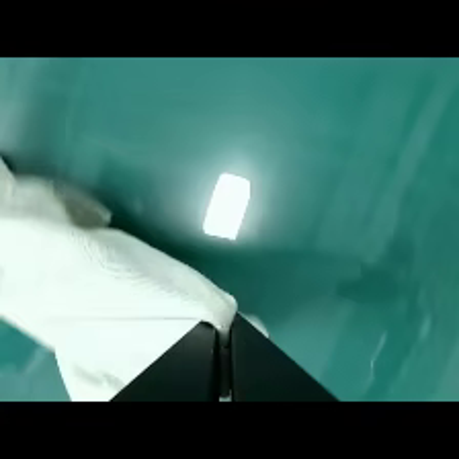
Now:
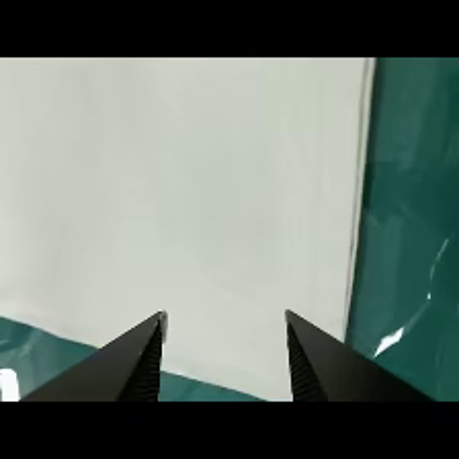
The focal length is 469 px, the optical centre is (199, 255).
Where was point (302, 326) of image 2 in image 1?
on the gripper
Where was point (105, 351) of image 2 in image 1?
on the gripper
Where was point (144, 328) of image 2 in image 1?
on the gripper
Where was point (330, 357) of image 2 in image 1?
on the gripper
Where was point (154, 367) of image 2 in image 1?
on the gripper
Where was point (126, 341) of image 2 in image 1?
on the gripper
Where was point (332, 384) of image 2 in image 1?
on the gripper
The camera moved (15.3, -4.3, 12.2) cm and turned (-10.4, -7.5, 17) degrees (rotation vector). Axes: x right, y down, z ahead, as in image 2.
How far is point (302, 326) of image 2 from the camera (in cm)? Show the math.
In image 1: it moves with the camera, so can't triangulate
Depth ~ 15.7 cm
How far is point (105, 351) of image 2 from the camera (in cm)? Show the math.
In image 1: it moves with the camera, so can't triangulate
Depth ~ 13.0 cm
